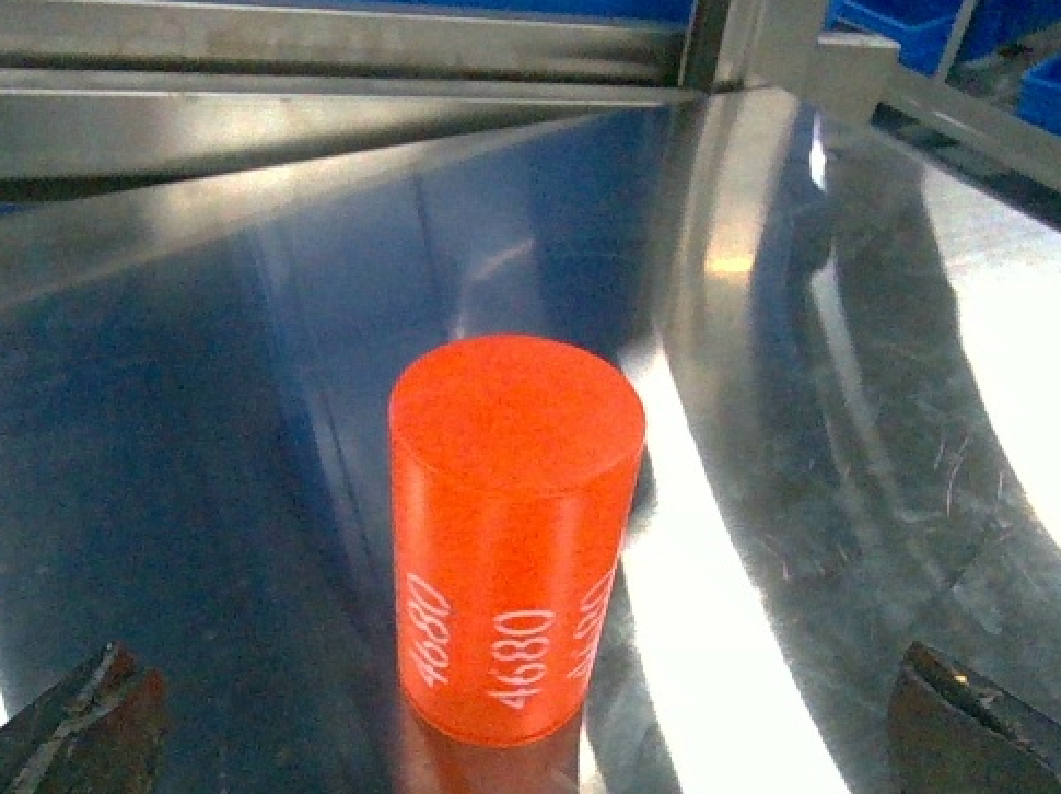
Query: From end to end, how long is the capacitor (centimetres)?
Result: 9.2 centimeters
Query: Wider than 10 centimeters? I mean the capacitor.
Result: no
